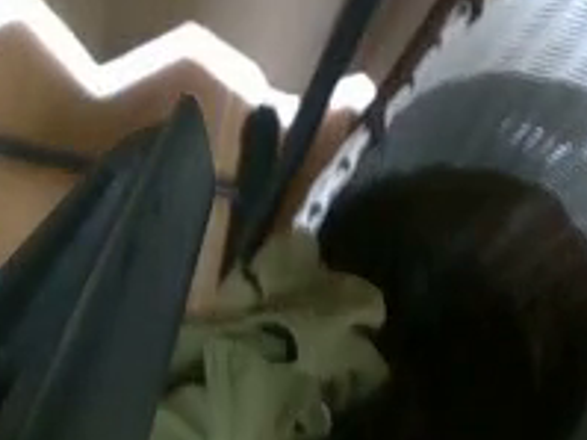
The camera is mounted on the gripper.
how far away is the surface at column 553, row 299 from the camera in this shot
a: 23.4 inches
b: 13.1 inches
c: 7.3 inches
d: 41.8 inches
d
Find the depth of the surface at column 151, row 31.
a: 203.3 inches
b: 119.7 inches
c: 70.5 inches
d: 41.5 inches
d
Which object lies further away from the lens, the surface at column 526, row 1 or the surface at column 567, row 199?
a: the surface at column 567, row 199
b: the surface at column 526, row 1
a
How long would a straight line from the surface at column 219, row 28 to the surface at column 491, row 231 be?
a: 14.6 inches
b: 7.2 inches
a
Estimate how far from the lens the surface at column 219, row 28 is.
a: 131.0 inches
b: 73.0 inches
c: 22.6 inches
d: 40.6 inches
d
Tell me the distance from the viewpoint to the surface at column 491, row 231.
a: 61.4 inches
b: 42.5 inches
b
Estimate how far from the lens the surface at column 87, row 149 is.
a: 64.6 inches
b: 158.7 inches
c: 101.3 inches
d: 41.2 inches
d
